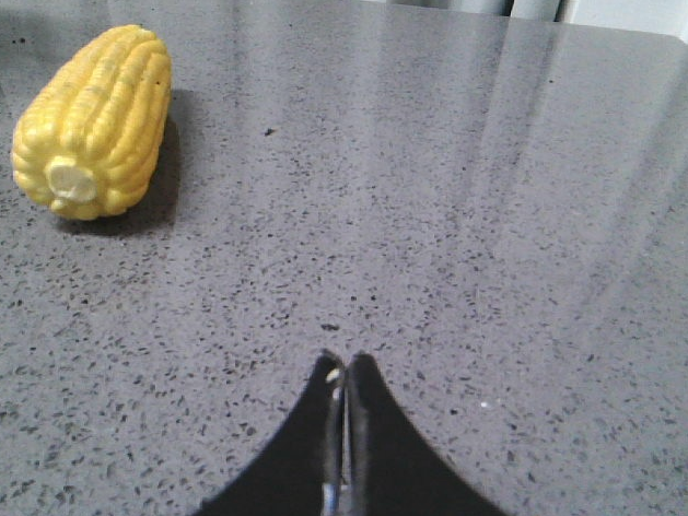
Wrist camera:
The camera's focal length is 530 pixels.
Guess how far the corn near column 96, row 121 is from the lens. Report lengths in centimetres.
Roughly 20.2 centimetres.
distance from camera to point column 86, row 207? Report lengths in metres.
0.208 metres.
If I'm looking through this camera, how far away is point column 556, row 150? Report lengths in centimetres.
I'd estimate 31.7 centimetres.
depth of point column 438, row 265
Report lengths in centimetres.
It's about 22.1 centimetres away.
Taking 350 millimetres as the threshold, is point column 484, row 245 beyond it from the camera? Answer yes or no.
No.
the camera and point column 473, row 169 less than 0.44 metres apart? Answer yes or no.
Yes.
